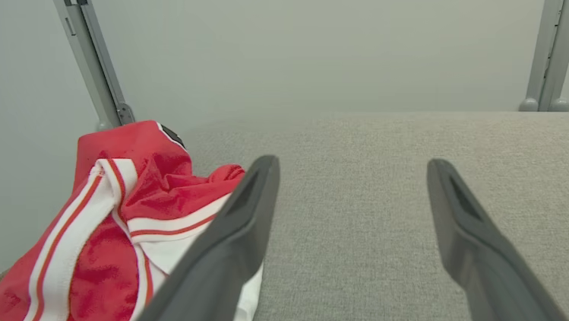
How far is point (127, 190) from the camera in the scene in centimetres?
27.4

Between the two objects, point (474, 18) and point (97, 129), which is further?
point (97, 129)

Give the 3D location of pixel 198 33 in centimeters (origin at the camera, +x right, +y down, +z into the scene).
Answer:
(-18.5, -28.0, 84.3)

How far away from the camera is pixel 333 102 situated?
0.858 m

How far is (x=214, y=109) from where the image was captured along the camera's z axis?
93.5cm

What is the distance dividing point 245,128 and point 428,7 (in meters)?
0.481

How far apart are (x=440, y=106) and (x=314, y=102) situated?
28.9 cm

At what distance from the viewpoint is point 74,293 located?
0.760 feet

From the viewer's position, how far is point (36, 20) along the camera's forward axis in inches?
27.43

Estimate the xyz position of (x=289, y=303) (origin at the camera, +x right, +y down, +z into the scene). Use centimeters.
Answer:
(0.4, 9.3, 24.5)

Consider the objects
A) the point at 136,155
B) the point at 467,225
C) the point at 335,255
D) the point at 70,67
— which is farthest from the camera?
the point at 70,67

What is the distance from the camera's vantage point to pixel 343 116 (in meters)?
0.483

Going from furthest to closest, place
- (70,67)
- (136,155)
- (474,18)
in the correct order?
(70,67)
(474,18)
(136,155)

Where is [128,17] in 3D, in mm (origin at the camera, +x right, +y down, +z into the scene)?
(-341, -314, 861)

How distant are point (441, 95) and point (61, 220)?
75.3 centimetres

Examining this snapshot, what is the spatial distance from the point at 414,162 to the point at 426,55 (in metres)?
0.493

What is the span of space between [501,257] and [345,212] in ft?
0.784

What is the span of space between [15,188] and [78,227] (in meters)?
0.525

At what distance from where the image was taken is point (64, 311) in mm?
238

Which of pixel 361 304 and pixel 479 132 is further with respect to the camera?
pixel 479 132

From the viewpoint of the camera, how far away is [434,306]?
222mm

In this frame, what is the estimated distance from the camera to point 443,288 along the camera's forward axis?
0.758 ft

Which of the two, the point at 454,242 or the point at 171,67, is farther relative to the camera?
the point at 171,67
